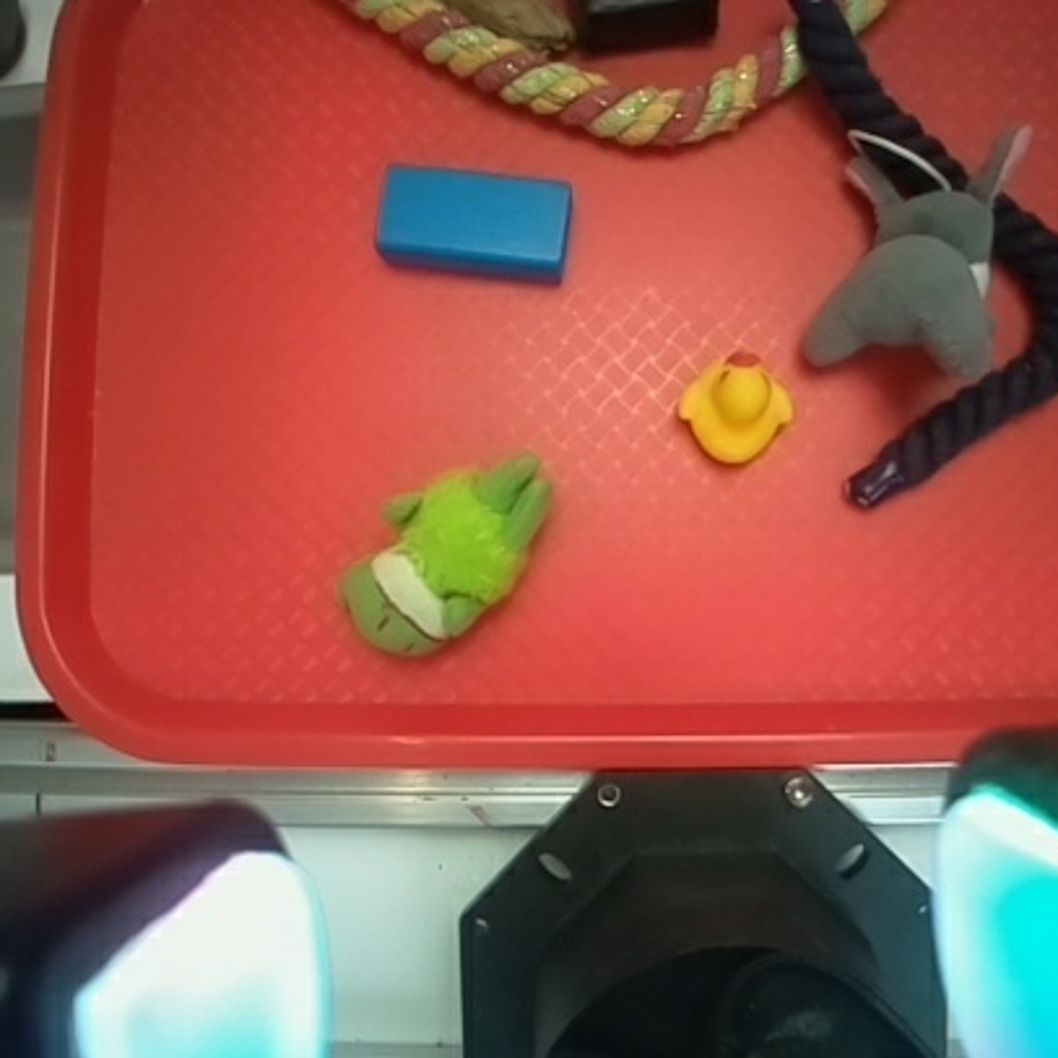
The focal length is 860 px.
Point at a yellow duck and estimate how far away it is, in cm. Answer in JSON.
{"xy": [734, 412], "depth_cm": 26.4}
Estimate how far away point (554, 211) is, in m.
0.273
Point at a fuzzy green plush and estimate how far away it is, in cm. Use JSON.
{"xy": [451, 562], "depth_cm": 24.8}
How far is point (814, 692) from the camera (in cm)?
28.1
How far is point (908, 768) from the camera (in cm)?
27.8
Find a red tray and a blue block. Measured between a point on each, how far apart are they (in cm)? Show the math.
Red tray: pixel (217, 651), depth ≈ 27.4 cm
Blue block: pixel (477, 224), depth ≈ 27.2 cm
Offset in the image plane ≈ 16.1 cm
Depth offset = 27.4 − 27.2 = 0.2 cm
Straight-line distance = √(offset in the image plane² + depth offset²) = √(16.1² + 0.2²) = 16.1 cm
